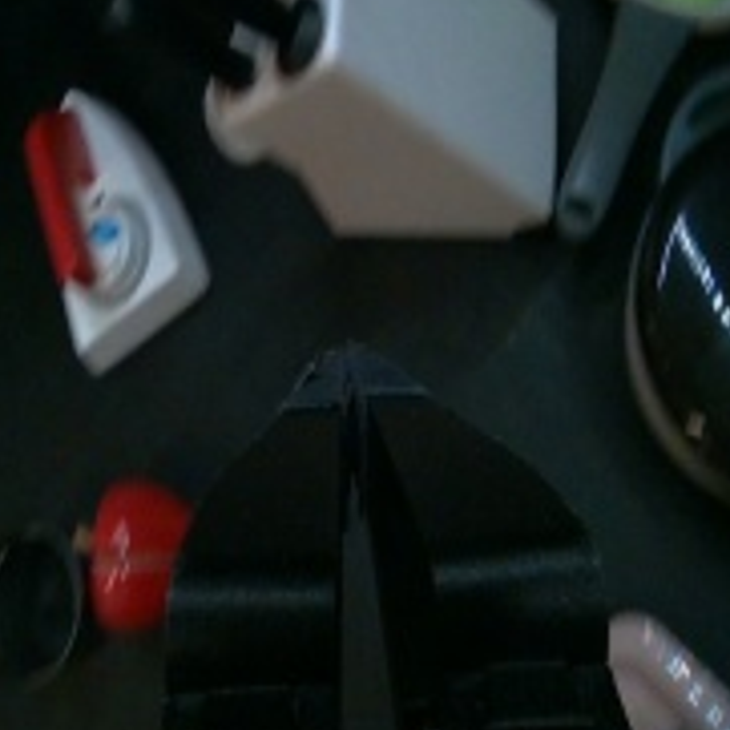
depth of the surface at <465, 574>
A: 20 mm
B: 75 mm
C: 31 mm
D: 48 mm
B: 75 mm
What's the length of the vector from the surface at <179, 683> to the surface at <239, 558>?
12 mm.
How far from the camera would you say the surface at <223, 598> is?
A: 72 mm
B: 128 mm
A: 72 mm
